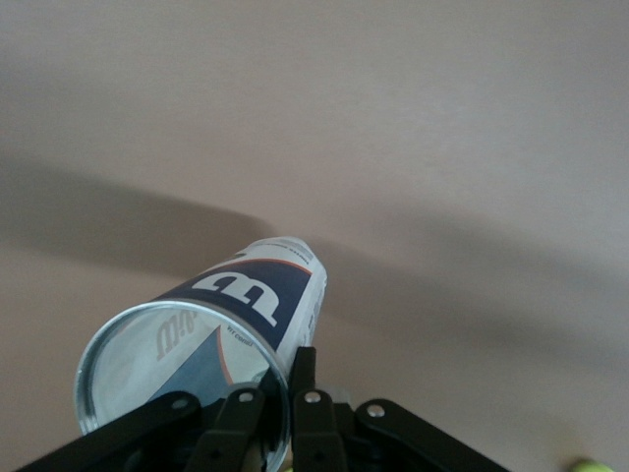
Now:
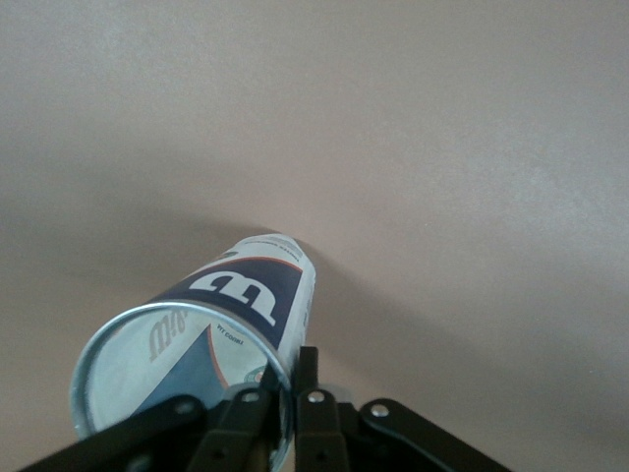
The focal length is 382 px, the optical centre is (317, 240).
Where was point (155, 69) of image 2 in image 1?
[83, 90]
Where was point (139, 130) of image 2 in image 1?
[73, 150]
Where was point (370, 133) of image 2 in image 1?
[295, 145]
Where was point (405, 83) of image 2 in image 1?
[323, 101]
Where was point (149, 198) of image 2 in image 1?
[93, 213]
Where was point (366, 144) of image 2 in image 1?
[292, 155]
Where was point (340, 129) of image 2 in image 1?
[269, 143]
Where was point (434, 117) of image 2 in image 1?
[349, 130]
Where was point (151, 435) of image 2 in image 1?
on the gripper
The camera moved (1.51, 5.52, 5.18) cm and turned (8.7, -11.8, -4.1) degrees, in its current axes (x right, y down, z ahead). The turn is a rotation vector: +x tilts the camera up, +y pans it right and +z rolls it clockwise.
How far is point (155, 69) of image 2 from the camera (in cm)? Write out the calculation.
In image 1: (83, 90)
Lens distortion: small
Corrected for the turn = (83, 90) rotated by (-8.7, 11.8, 4.1) degrees = (196, 153)
Parallax in y = 153 - 69 = 84 px
Pixels from centre = 153 - 240 = -87 px
Depth = (focal length × move down - pixels from centre × move ahead) / parallax = (382 × 5.52 - (-87) × 5.18) / 84 = (2108.64 - (-450.66)) / 84 = 2559.3 / 84 = 30.5 cm
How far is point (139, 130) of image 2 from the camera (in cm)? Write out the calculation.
In image 1: (73, 150)
Lens distortion: small
Corrected for the turn = (73, 150) rotated by (-8.7, 11.8, 4.1) degrees = (181, 203)
Parallax in y = 203 - 130 = 73 px
Pixels from centre = 203 - 240 = -37 px
Depth = (focal length × move down - pixels from centre × move ahead) / parallax = (382 × 5.52 - (-37) × 5.18) / 73 = (2108.64 - (-191.66)) / 73 = 2300.3 / 73 = 31.5 cm
